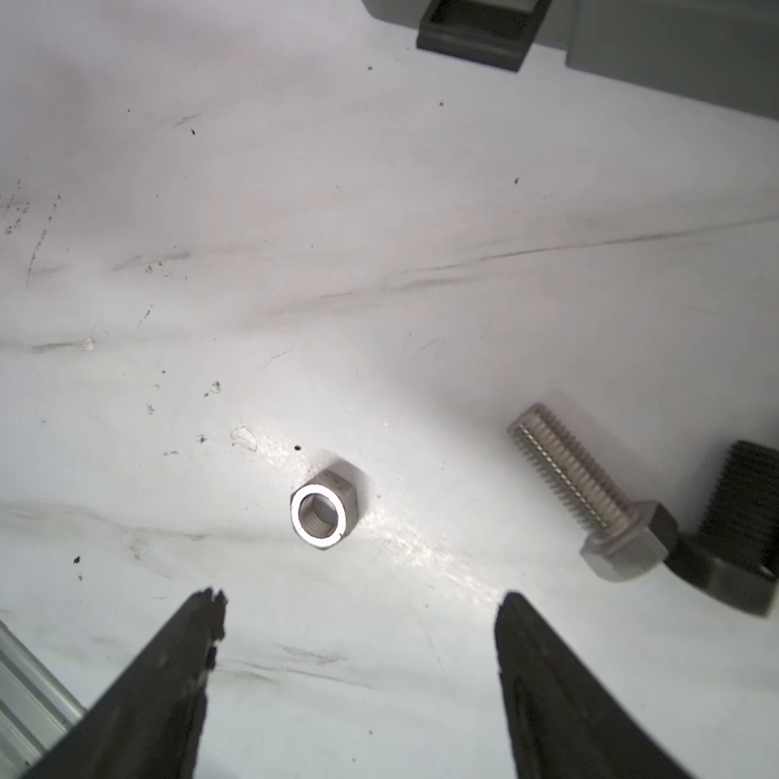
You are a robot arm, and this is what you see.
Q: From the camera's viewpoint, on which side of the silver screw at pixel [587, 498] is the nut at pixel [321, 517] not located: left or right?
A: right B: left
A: A
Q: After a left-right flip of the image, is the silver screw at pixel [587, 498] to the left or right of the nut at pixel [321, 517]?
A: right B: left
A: B
